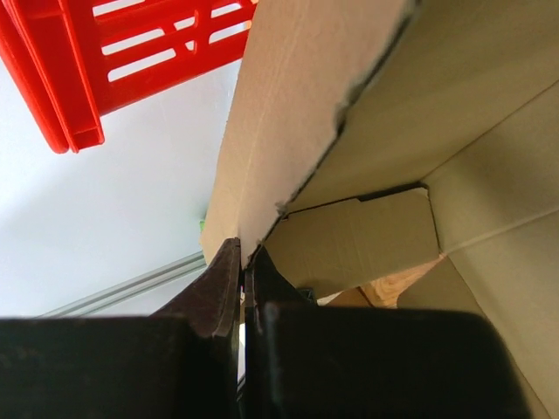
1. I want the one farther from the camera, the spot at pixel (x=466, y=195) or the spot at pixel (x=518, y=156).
the spot at pixel (x=466, y=195)
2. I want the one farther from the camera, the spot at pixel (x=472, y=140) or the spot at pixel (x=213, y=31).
the spot at pixel (x=472, y=140)
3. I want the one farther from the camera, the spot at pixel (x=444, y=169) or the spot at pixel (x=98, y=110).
the spot at pixel (x=444, y=169)
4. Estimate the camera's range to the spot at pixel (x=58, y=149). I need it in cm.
16.1cm
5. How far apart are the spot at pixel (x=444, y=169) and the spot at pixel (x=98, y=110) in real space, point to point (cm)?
23.3cm
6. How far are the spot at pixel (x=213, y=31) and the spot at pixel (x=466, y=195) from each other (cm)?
20.1cm
